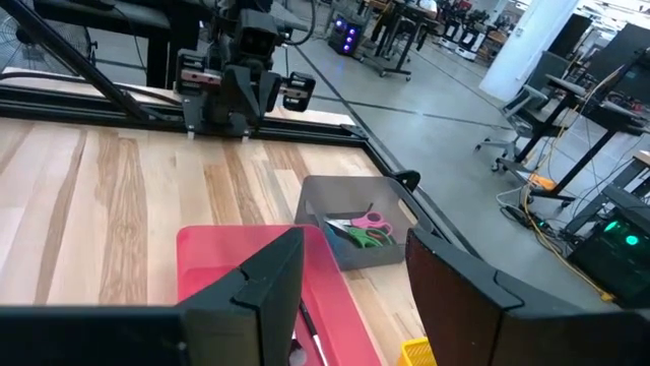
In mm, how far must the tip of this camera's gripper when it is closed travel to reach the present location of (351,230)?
460

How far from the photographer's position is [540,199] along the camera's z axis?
3283 millimetres

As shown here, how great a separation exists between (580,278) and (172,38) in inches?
118.06

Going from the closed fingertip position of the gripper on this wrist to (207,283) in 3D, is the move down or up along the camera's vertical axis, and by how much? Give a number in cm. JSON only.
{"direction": "down", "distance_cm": 10.3}

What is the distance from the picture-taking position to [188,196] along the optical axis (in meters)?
0.517

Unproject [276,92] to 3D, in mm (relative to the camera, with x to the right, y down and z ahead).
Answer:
(-66, -127, 451)

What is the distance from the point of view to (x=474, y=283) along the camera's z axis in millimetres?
67

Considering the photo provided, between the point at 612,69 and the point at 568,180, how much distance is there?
98.7 centimetres

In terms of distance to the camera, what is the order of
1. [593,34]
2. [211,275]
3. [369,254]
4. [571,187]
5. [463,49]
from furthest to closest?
[463,49]
[593,34]
[571,187]
[369,254]
[211,275]

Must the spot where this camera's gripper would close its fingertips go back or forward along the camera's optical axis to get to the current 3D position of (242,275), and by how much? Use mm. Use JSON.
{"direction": "back", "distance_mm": 37}

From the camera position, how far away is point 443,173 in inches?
120.41

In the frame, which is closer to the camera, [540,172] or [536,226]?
[536,226]

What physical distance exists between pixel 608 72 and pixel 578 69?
619 mm

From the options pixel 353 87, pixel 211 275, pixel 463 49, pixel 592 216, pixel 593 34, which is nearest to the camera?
pixel 211 275

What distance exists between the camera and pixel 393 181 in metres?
0.609

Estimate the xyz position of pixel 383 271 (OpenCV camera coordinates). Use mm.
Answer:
(93, 139, 531)

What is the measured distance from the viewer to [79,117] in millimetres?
559

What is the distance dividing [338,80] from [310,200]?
12.734 feet

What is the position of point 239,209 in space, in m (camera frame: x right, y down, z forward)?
(-0.138, 0.040, 0.530)

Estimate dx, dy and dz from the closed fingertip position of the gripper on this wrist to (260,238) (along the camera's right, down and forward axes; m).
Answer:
(-0.095, 0.051, 0.322)

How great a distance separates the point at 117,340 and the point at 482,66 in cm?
694.4

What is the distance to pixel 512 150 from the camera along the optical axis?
367.5 centimetres

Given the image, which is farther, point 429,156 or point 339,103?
point 339,103

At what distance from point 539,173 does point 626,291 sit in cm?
138.7

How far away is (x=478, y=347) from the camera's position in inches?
2.52

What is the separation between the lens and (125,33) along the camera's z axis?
0.908 metres

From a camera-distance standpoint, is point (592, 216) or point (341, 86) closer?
point (592, 216)
